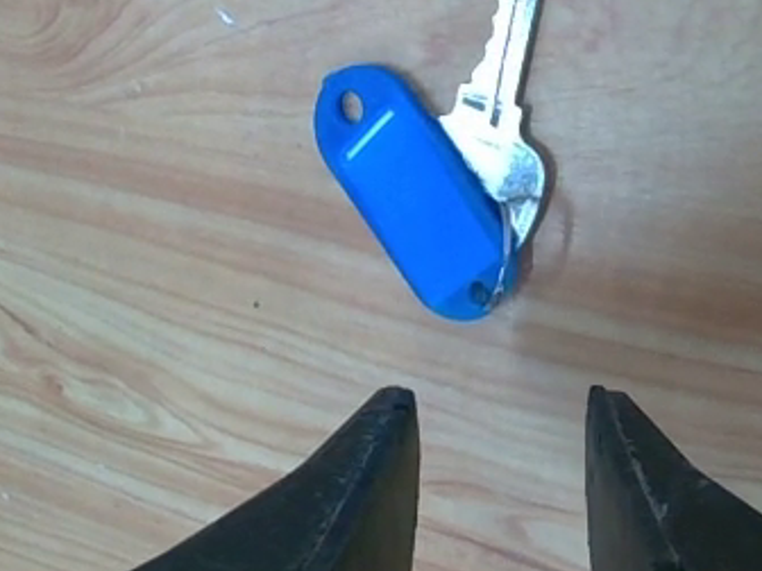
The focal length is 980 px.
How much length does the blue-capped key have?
47 millimetres, roughly.
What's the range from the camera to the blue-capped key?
Its depth is about 164 millimetres.
